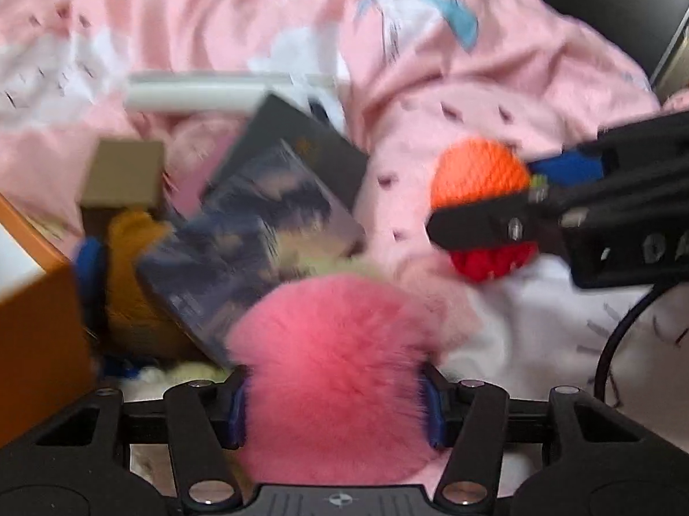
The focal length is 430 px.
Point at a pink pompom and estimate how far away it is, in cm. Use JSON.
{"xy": [338, 375], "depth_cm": 10.7}
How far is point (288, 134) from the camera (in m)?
0.23
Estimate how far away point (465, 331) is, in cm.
14.5
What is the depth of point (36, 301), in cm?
10.8
